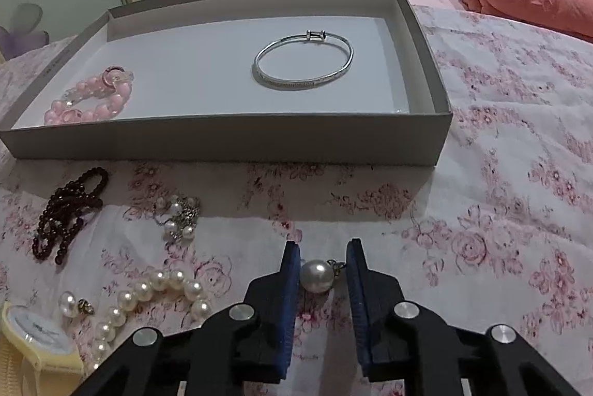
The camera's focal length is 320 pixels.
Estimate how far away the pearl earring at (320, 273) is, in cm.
12.8
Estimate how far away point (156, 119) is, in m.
0.139
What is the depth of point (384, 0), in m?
0.273
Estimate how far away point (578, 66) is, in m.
0.240
